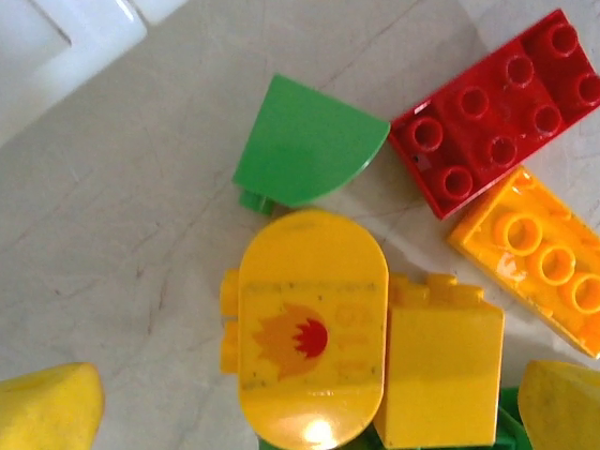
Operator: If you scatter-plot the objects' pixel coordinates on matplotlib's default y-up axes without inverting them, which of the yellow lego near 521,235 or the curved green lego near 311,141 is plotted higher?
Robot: the yellow lego
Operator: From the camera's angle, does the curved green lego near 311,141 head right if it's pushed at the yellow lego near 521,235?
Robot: yes
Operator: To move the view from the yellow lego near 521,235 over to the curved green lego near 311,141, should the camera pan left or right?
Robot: left
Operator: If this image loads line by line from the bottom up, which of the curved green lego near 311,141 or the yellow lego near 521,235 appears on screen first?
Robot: the yellow lego
